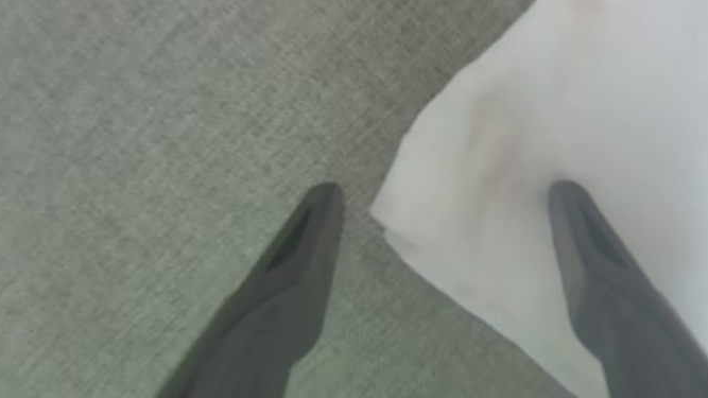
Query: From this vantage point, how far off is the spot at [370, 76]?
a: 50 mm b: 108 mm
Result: b
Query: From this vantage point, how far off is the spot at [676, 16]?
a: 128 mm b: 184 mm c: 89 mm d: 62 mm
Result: c
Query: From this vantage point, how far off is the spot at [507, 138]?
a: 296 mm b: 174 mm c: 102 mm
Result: c
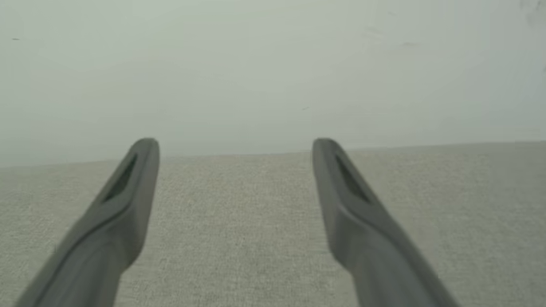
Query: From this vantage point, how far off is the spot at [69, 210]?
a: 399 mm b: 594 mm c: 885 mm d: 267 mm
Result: a
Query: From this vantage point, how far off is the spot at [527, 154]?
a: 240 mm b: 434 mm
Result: b
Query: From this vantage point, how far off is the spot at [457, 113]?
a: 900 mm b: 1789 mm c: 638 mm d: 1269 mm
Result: c
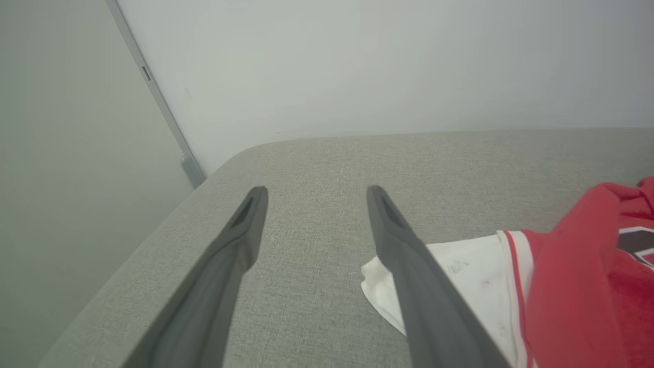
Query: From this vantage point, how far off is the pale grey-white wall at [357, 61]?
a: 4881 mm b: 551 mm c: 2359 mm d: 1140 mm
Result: b
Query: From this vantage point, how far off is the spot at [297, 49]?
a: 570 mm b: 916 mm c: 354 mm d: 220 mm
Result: a
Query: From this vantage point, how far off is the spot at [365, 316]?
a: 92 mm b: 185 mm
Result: b
